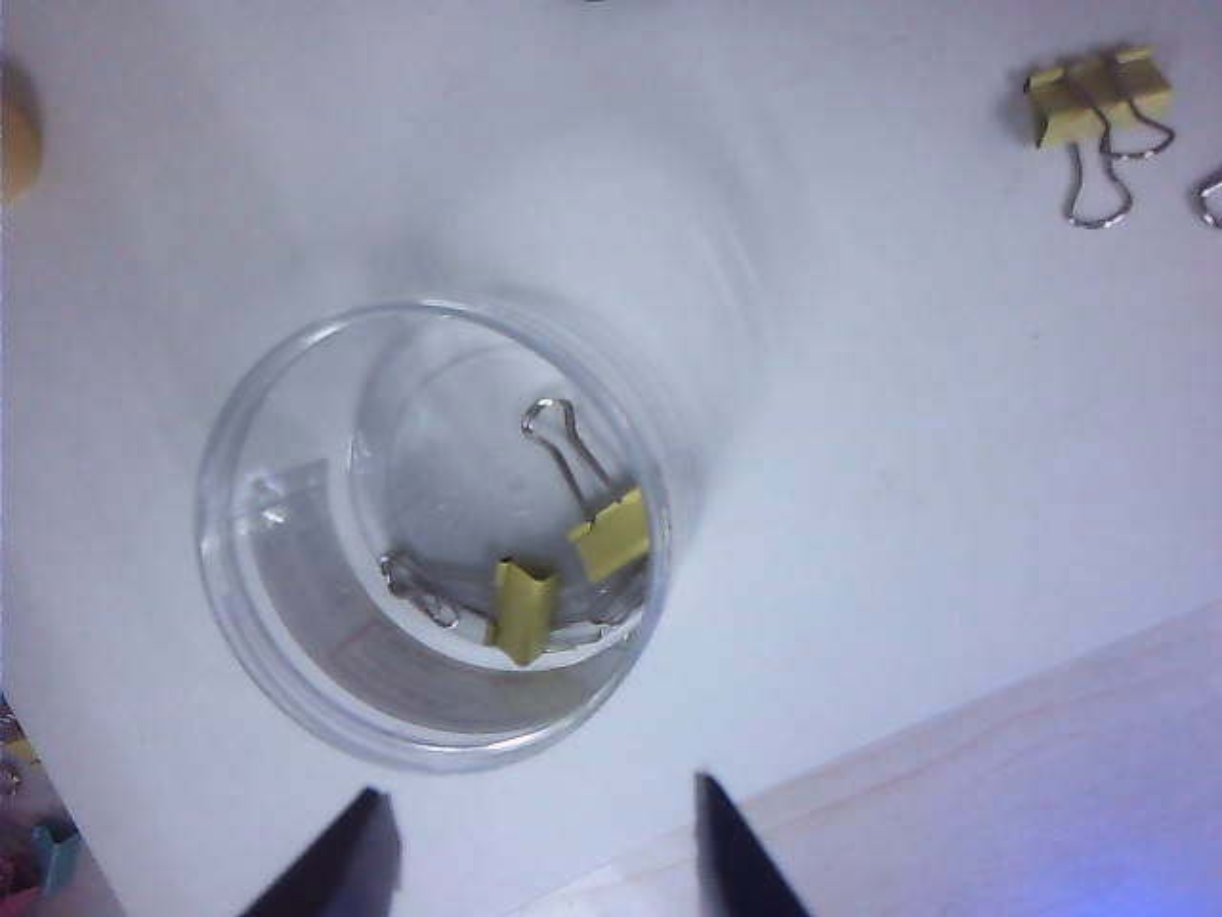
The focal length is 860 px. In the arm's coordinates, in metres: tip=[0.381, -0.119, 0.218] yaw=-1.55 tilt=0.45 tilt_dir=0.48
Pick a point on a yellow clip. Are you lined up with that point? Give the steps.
Yellow clip: pixel (520, 631)
Where the gripper would land: (702, 554)
Gap right in the picture ≈ -0.047 m
Gap up in the picture ≈ -0.022 m
Picture right, in the arm's axes = (cos(yaw), sin(yaw)) = (cos(-1.55), sin(-1.55)) = (0.021, -1.000)
Picture up, in the arm's axes = (-sin(yaw), cos(yaw)) = (1.000, 0.021)
Move = gap right × picture right + gap up × picture up = -0.047 × (0.021, -1.000) + (-0.022) × (1.000, 0.021) = (-0.023, 0.047) m
New position = tip + move = (0.381, -0.119) + (-0.023, 0.047) = (0.358, -0.072) m
Length of the move = √((-0.023)² + 0.047²) = 0.052 m
Lined up (within 0.02 m)? 0.052 ≥ 0.02, so no
